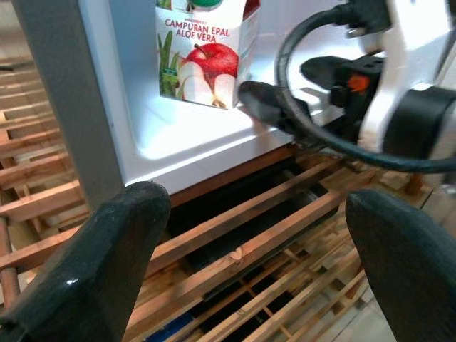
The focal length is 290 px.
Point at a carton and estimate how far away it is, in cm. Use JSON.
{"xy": [204, 35], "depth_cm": 21.6}
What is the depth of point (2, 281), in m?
0.152
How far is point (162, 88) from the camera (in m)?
0.255
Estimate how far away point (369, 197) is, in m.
0.087
